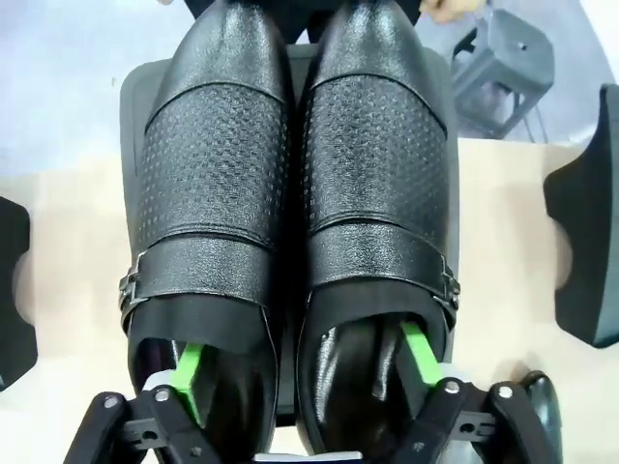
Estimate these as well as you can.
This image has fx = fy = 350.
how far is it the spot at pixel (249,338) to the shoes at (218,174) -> 6.5cm
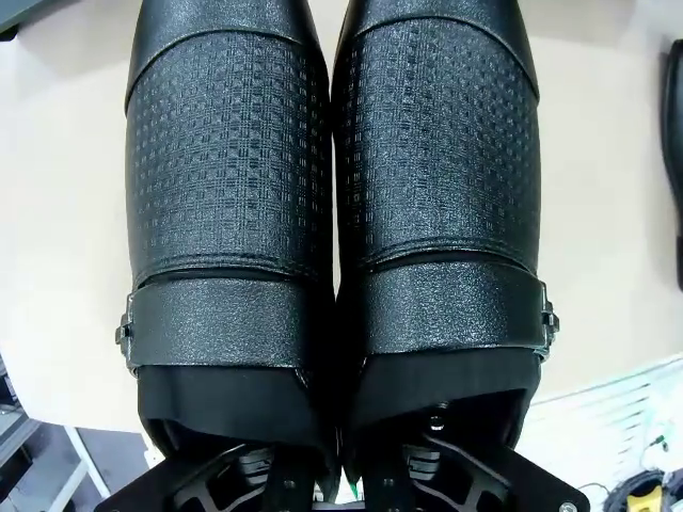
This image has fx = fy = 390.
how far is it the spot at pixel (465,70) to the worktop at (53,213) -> 33.0cm
